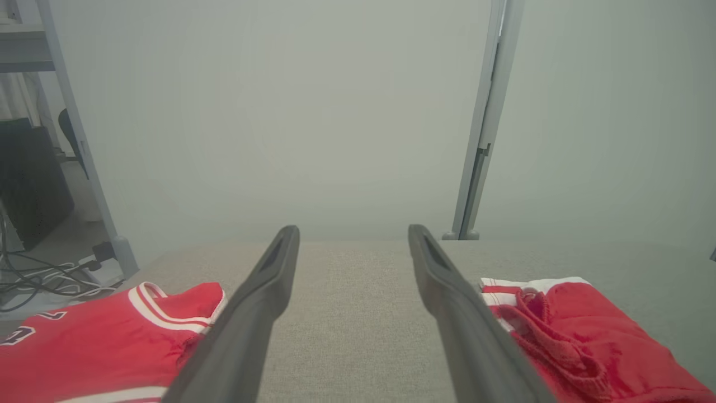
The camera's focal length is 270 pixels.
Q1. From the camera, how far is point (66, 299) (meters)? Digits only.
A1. 0.848

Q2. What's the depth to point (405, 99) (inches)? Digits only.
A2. 26.6

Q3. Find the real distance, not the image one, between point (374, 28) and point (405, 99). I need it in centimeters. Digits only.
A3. 17.1

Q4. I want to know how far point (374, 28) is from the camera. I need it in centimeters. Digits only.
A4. 60.9

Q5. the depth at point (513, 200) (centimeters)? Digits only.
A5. 81.0

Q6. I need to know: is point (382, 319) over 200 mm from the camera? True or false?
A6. true

